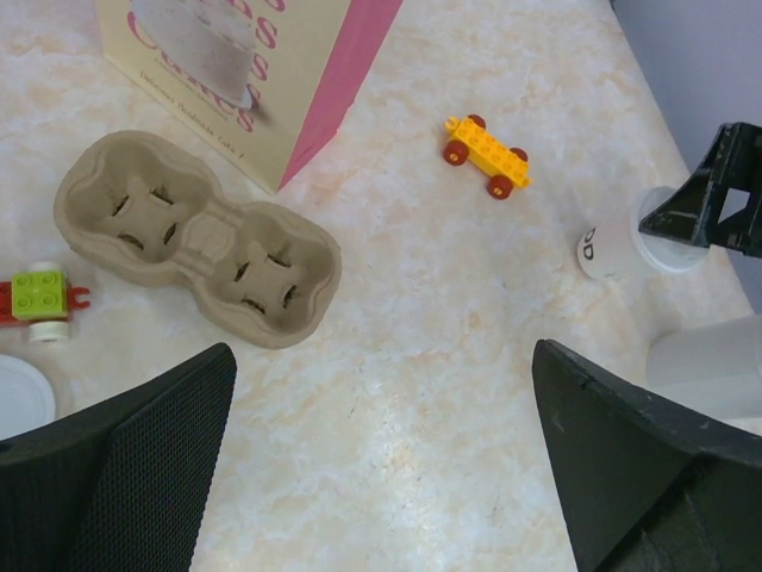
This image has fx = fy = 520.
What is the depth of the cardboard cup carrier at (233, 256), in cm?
37.8
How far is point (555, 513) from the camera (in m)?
0.519
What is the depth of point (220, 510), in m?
0.419
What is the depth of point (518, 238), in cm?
59.8
